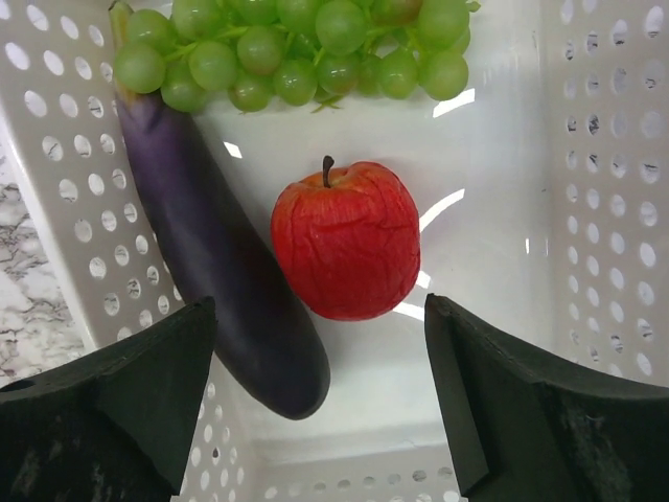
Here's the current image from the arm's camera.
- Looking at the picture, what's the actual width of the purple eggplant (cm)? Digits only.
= 4.1
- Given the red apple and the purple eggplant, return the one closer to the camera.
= red apple
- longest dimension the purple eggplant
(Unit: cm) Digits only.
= 16.8
